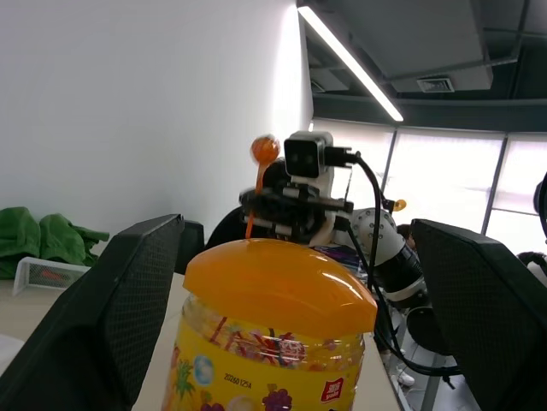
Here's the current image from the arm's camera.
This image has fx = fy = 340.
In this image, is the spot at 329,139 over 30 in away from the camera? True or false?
False
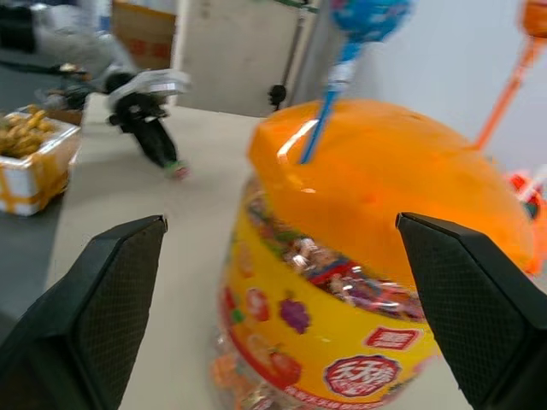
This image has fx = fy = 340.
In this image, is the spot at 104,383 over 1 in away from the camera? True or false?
True
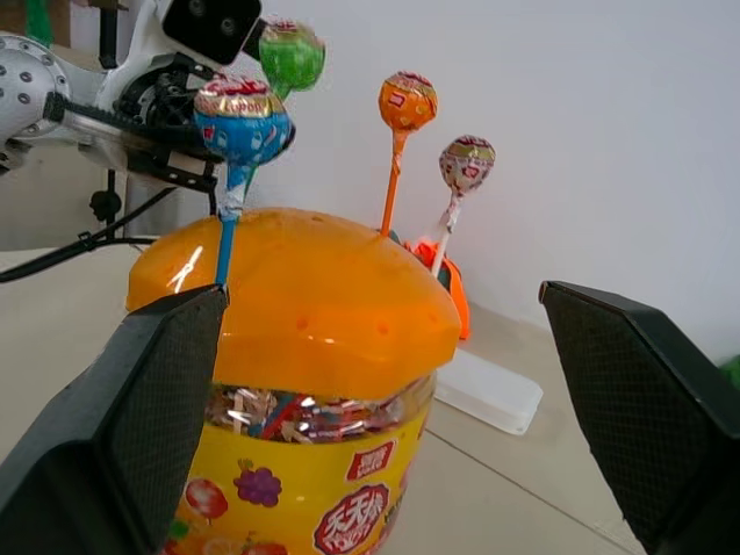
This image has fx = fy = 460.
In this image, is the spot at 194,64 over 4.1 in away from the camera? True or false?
True
